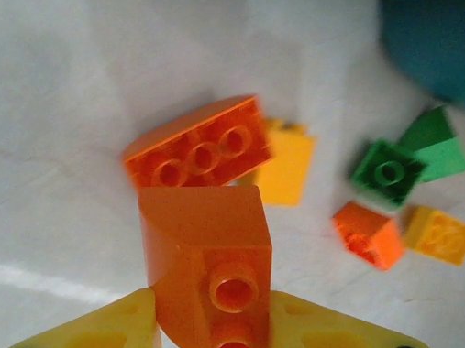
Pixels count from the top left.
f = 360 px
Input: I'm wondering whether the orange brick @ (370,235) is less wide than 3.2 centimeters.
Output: no
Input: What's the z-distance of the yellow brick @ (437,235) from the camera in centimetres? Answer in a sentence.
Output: The yellow brick @ (437,235) appears at a camera distance of 24.6 centimeters.
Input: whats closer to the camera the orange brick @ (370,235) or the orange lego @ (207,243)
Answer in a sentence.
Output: Of the orange brick @ (370,235) and the orange lego @ (207,243), the one in front from the camera's view is the orange lego.
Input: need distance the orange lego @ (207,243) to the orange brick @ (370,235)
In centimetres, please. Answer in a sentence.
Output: The estimated distance from the orange brick @ (370,235) to the orange lego @ (207,243) is 15.4 centimeters.
